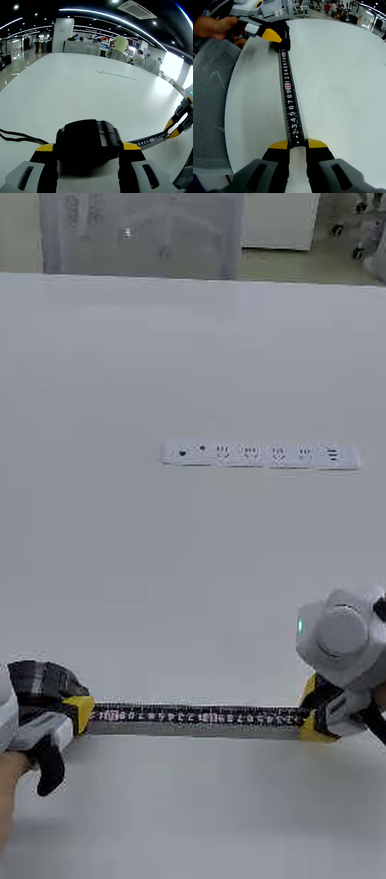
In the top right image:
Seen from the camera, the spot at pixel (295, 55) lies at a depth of 21 cm.
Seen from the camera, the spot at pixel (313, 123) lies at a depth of 13 cm.
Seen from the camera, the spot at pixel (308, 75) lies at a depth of 17 cm.
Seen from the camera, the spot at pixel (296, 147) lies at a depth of 12 cm.
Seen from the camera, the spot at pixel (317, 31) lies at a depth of 26 cm.
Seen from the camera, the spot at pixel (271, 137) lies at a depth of 13 cm.
